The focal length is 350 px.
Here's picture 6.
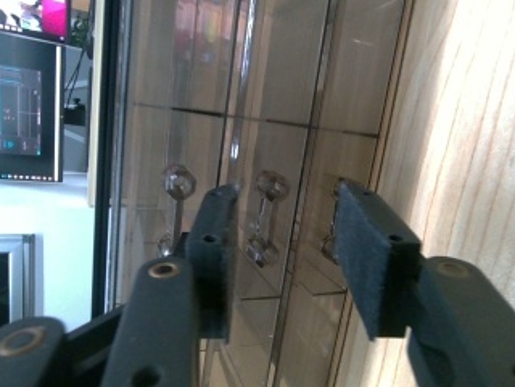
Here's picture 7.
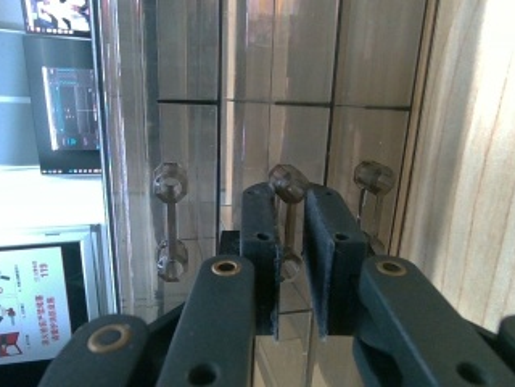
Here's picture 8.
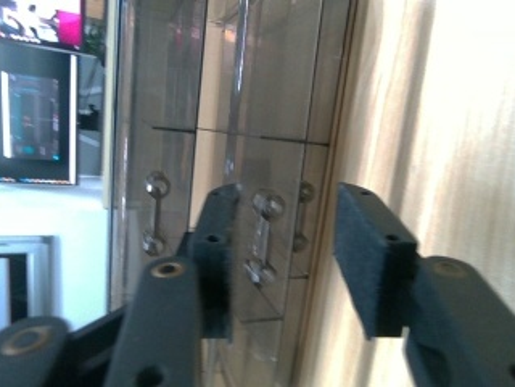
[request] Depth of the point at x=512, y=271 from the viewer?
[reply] 0.100 m
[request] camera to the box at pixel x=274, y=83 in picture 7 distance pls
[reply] 0.089 m
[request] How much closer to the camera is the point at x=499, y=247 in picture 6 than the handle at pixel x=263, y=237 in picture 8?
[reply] 0.058 m
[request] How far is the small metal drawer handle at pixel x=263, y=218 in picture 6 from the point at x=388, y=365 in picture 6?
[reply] 0.087 m
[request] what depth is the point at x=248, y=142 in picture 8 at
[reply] 0.148 m
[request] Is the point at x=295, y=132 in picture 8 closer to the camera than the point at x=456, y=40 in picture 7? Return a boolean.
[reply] false
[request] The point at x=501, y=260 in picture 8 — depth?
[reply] 0.103 m
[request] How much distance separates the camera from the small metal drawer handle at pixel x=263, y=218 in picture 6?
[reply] 0.116 m
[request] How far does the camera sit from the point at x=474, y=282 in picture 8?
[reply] 0.064 m
